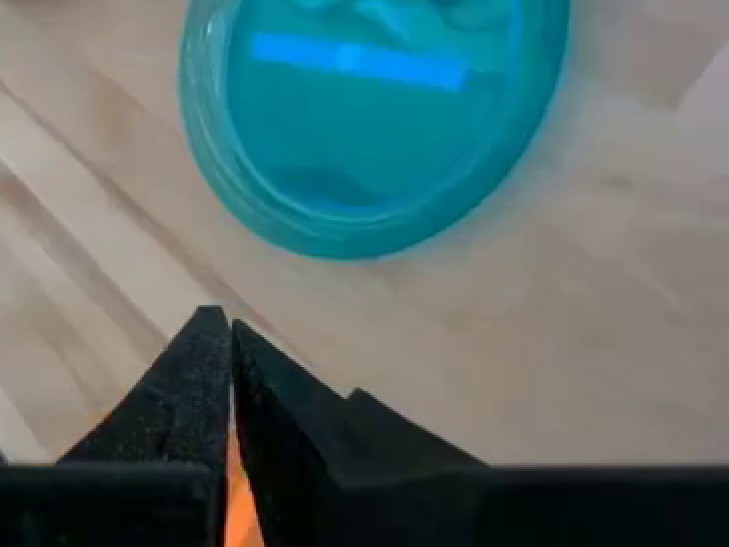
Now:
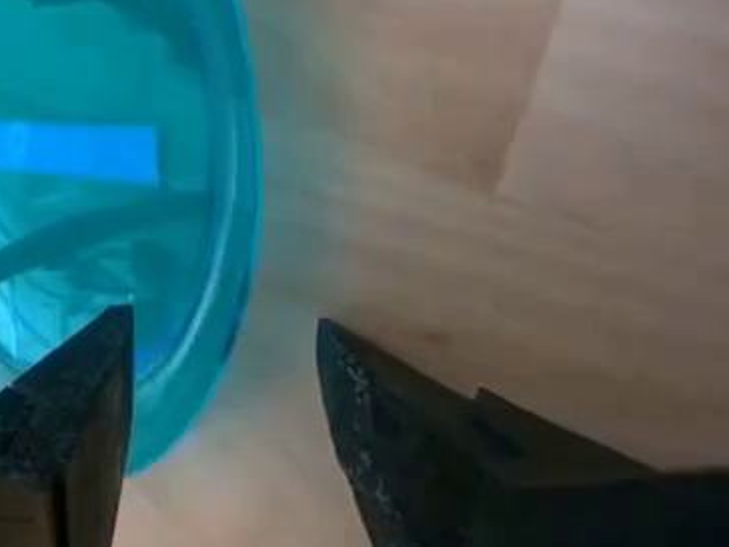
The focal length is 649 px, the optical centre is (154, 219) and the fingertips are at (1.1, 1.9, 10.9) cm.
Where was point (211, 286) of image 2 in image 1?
[478, 156]
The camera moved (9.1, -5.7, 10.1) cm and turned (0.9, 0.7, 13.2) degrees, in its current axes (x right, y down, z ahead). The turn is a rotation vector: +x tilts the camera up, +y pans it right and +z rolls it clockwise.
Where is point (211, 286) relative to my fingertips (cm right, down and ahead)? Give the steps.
Match in image 1: (478, 156)
Lens distortion: small
Without the rotation = (478, 156) rotated by (-0.9, -0.7, -13.2) degrees = (446, 96)
Shift in x = 446 - 211 = 235 px
Pixels from centre = 446 - 154 = 292 px
Depth = (focal length · move right - pixels from centre · move ahead) / shift = (649 · 9.1 - 292 · 10.1) / 235 = (5905.9 - 2949.2) / 235 = 2956.7 / 235 = 12.6 cm
Right of the camera = (x - centre x) · depth / focal length = (211 - 154) · 12.6 / 649 = 1.1 cm
Down from the camera = (y - centre y) · depth / focal length = (286 - 219) · 12.6 / 649 = 1.3 cm
Offset = (right, down, depth) - fingertips = (1.1, 1.3, 12.6) - (1.1, 1.9, 10.9) = (0.0, -0.6, 1.7) cm
Would the fingertips close on that exact spot? no
